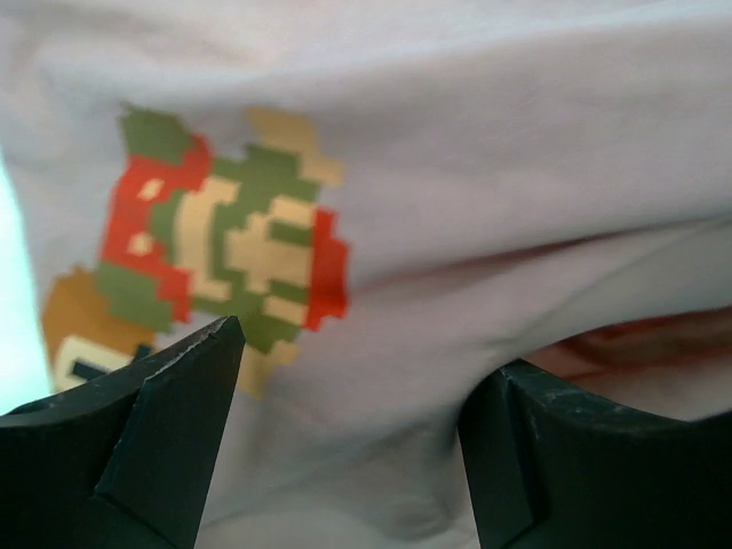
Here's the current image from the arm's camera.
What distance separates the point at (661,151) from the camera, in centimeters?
10.2 centimeters
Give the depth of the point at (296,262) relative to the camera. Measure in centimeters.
13.7 centimeters
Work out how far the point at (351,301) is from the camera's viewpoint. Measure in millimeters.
132 millimeters
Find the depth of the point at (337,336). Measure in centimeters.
13.2 centimeters
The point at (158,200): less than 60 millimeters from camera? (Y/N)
N
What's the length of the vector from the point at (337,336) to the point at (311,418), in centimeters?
2.7 centimeters
